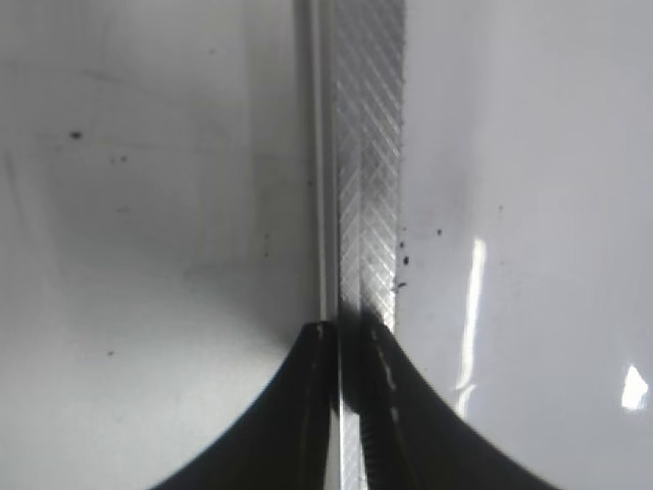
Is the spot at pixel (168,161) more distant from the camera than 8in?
No
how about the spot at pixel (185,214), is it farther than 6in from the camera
No
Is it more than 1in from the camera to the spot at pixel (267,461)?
Yes
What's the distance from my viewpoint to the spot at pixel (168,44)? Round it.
4in
